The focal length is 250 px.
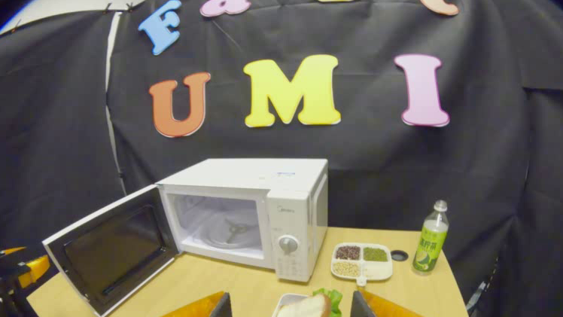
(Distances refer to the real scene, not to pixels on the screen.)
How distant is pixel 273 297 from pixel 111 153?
3.403ft

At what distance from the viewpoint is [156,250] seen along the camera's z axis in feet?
1.85

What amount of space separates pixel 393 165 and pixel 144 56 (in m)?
1.20

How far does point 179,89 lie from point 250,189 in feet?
2.29

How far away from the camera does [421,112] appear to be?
2.345 ft

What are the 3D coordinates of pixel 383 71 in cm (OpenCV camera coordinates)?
(34.9, -36.7, 75.0)

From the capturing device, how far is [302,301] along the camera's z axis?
345 mm

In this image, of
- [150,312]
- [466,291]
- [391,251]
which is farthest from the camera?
[466,291]

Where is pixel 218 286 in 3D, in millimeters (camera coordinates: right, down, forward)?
(-158, 346, 495)

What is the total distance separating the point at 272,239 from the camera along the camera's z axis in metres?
0.48

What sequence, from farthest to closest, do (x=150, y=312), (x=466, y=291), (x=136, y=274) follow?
1. (x=466, y=291)
2. (x=136, y=274)
3. (x=150, y=312)

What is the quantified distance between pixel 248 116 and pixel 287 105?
157 mm

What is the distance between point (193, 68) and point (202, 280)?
897 mm

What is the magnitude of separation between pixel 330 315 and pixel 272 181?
1.170ft

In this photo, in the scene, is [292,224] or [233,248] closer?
[292,224]

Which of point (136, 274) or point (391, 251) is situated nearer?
point (136, 274)

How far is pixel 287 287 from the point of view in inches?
19.11

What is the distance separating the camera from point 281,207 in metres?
0.46

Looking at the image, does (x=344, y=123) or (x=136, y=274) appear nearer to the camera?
(x=136, y=274)

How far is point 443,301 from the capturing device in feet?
1.15

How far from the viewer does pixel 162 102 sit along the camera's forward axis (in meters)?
0.95

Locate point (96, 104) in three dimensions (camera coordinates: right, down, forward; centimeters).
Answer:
(-85.5, -34.5, 86.1)

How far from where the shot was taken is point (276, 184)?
52.6 centimetres
